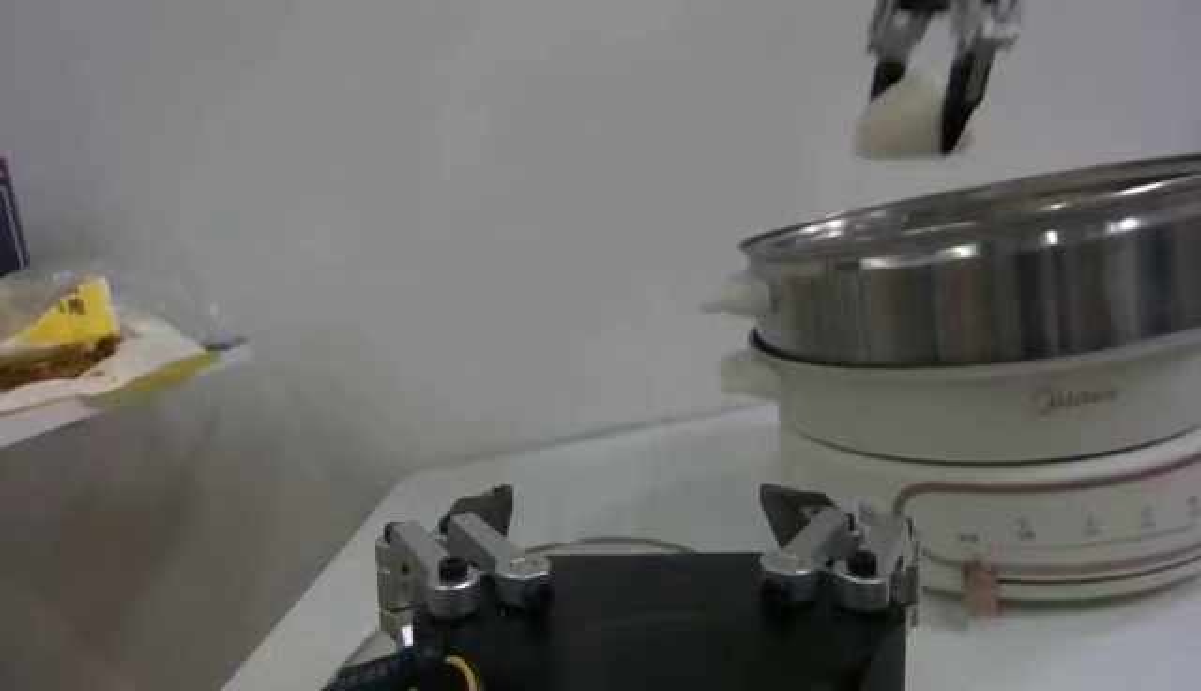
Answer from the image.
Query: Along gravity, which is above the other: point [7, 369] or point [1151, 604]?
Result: point [7, 369]
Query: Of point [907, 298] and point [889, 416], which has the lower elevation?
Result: point [889, 416]
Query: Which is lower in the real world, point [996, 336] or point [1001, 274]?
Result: point [996, 336]
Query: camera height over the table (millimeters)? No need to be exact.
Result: 260
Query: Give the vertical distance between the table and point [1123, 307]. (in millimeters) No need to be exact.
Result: 169
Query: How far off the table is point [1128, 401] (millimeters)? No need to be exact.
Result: 119
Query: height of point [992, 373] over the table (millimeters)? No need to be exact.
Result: 145
